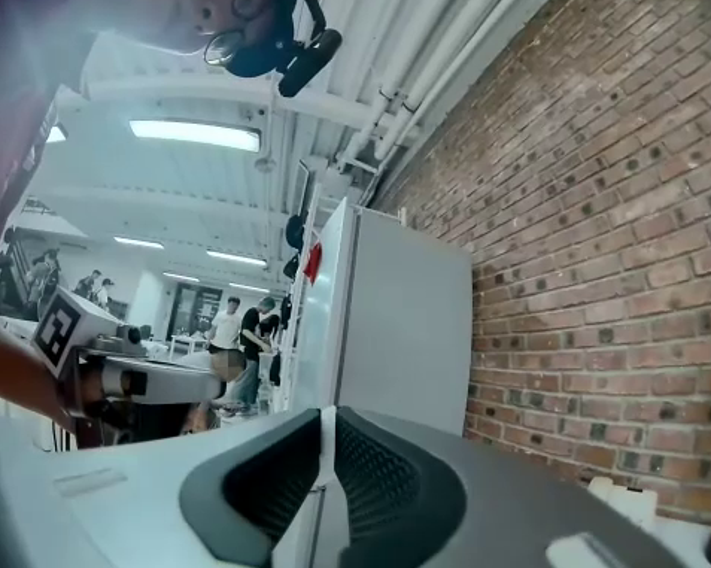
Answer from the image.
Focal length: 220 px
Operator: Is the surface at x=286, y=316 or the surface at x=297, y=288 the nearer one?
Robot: The surface at x=297, y=288
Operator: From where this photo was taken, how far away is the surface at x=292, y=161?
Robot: 2.21 m
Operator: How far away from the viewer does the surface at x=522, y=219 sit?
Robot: 0.72 m
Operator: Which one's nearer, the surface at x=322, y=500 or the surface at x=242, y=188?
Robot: The surface at x=322, y=500
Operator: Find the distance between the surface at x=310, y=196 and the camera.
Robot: 2.32 m
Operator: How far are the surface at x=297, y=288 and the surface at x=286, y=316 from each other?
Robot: 0.44 m
